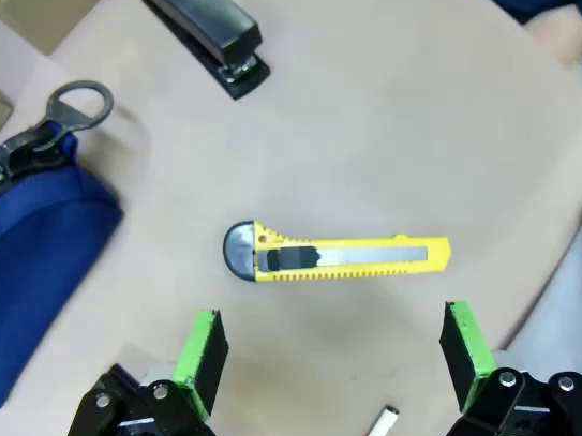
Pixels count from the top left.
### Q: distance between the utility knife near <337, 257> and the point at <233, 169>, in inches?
Roughly 3.5in.

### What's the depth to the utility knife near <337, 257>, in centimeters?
24.5cm from the camera.

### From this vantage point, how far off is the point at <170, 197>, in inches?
It's 9.7in away.

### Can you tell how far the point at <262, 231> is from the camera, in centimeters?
I'd estimate 24.2cm.

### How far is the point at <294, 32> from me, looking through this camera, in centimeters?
Depth: 26.4cm.

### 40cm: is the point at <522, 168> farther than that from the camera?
No.

